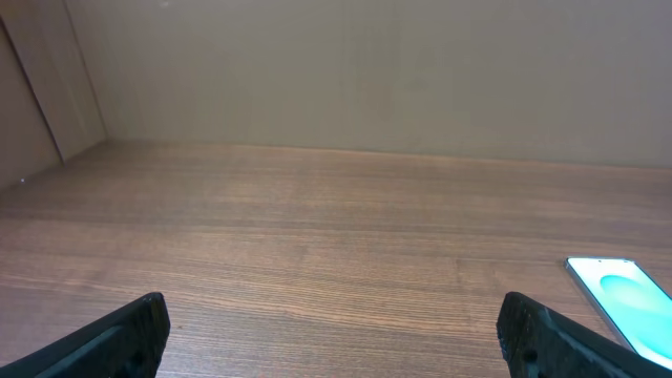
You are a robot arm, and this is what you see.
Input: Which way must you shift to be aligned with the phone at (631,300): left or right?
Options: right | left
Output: right
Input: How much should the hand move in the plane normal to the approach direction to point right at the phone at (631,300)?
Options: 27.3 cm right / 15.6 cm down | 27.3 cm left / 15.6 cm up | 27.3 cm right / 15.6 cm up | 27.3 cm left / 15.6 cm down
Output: 27.3 cm right / 15.6 cm down
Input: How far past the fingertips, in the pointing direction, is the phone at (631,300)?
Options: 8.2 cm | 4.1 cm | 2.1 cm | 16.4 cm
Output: 16.4 cm
